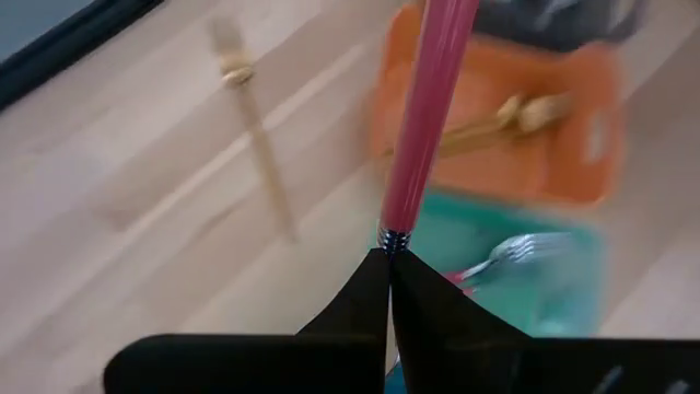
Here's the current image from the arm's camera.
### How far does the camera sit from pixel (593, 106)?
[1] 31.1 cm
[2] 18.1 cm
1

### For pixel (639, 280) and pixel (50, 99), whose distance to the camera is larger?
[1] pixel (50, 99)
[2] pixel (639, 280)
2

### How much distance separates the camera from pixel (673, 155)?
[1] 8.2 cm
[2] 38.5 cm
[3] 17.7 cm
2

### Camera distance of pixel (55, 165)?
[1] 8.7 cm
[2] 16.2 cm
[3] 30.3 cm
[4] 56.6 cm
3

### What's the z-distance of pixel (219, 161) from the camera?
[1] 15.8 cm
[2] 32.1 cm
2

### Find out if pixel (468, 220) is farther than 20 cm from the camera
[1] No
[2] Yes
2

